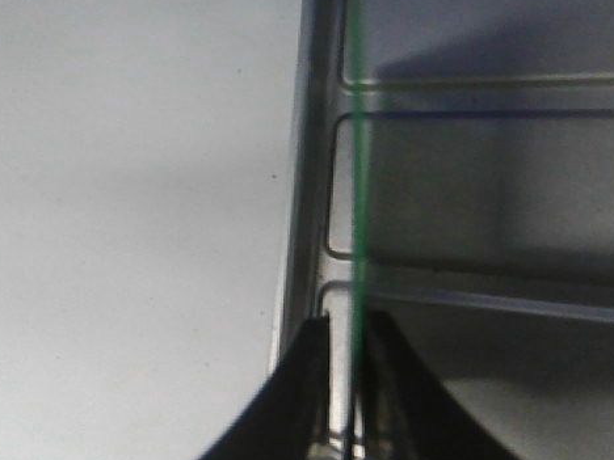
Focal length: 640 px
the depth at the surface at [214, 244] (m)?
0.189 metres
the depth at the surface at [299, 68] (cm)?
18.0 centimetres
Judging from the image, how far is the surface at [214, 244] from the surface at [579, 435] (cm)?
10.6 centimetres
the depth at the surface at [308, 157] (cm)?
17.3 centimetres
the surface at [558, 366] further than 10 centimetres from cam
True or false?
True
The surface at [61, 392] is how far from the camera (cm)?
20.8 centimetres
